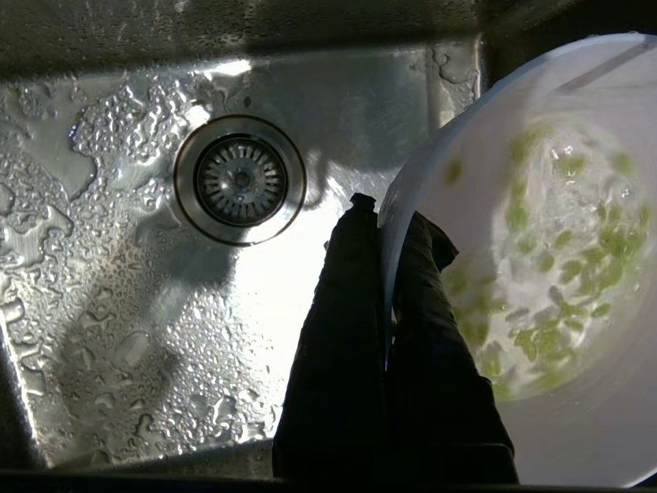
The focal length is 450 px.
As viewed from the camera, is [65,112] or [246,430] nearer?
[65,112]

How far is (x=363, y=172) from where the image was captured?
0.40m

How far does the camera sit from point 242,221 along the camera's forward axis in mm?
400

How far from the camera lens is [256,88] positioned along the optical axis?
0.37 meters

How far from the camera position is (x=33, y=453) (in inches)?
16.64

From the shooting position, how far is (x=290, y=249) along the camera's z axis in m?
0.41

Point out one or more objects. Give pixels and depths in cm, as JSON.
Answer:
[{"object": "drain", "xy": [240, 179], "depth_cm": 39.3}]

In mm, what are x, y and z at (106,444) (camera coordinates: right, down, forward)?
(-218, 194, 431)

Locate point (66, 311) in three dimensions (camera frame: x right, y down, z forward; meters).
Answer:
(-0.233, 0.058, 0.393)

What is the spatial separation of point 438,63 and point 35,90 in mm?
327

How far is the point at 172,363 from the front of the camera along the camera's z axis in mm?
420

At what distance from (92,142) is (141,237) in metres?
0.09

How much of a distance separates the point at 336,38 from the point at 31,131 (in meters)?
0.26

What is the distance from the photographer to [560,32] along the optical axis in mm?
280

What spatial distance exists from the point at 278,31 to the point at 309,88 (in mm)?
52

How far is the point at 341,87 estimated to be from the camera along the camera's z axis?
1.254ft
